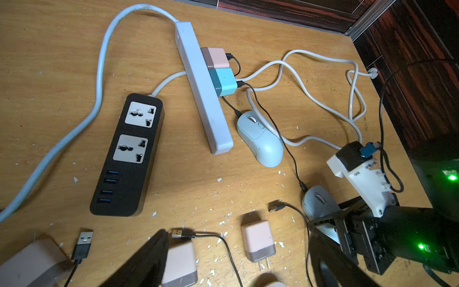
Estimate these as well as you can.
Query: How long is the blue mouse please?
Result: 10.6 centimetres
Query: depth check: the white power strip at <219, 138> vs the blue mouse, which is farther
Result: the blue mouse
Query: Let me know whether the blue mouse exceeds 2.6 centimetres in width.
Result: yes
